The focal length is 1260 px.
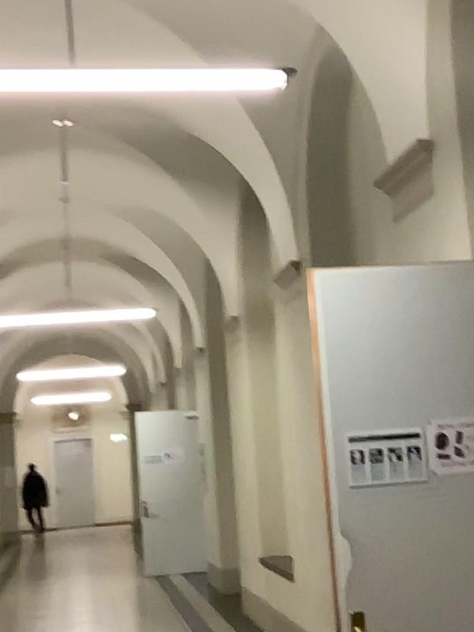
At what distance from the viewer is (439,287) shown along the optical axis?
4839mm

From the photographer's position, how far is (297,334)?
4.88 meters

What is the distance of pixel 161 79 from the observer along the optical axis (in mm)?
4306

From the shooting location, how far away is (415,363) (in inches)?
188

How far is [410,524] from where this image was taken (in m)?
4.70

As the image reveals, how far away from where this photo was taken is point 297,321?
4871mm
